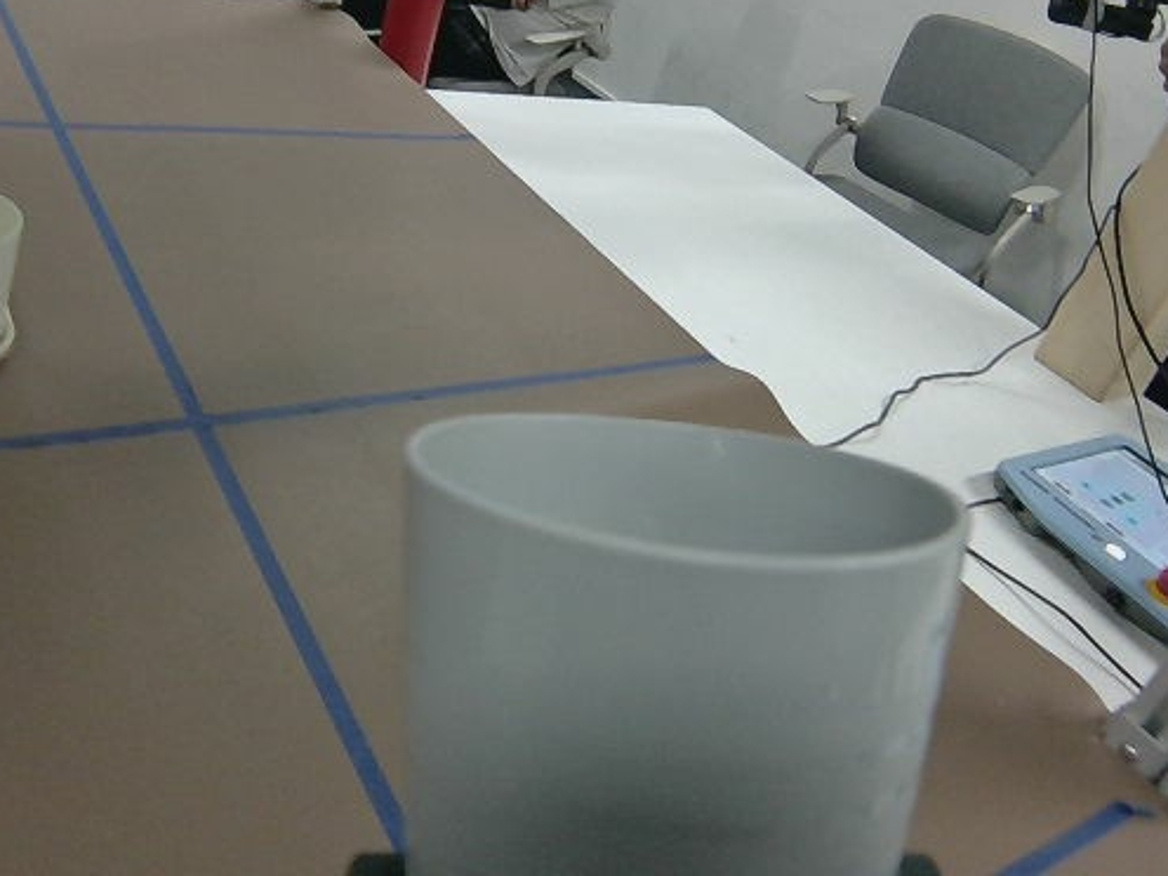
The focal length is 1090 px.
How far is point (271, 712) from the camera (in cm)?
46.4
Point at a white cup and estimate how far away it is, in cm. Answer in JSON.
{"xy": [679, 627], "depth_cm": 11.2}
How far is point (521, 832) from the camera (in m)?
0.120
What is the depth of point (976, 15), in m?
2.713
